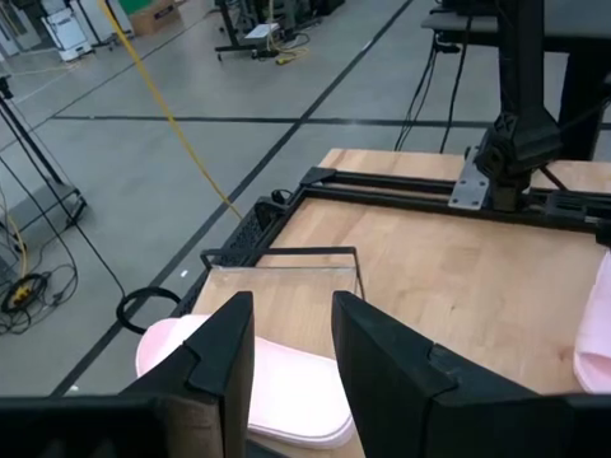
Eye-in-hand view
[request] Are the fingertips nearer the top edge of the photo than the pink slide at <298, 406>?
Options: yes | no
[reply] yes
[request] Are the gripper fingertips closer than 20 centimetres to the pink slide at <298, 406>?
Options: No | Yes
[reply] No
